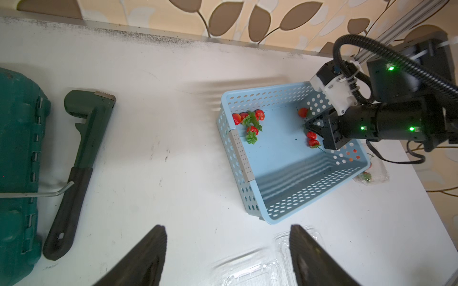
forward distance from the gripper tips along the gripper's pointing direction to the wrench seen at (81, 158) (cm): 13.4
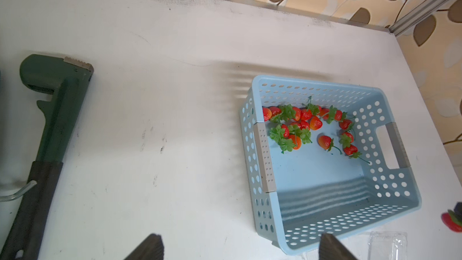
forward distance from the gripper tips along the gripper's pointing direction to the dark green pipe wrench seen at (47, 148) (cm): 11.7
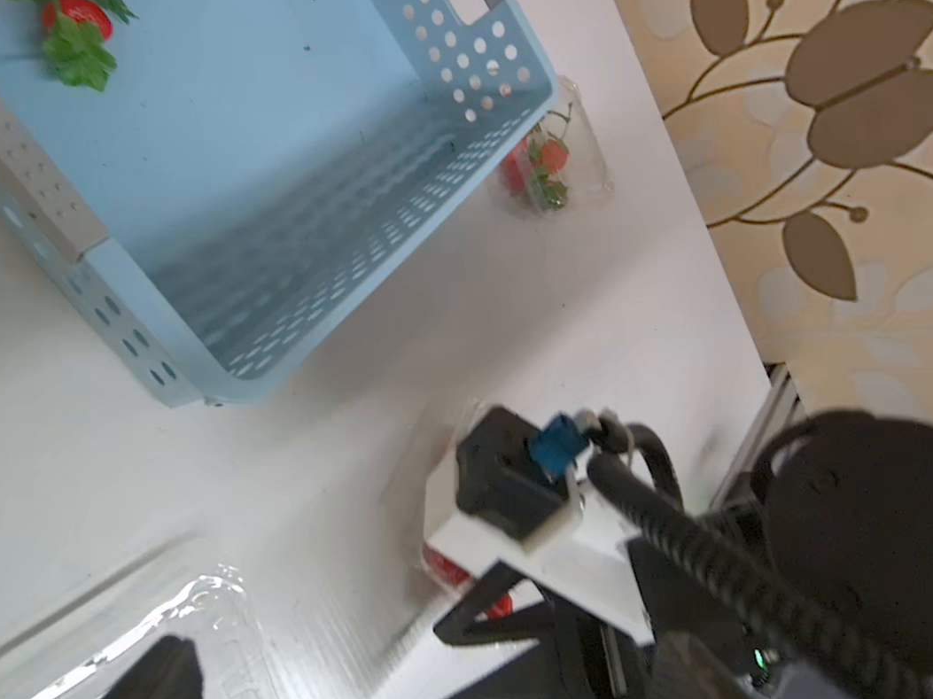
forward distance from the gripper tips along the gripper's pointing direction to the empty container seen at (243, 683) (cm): 9.6
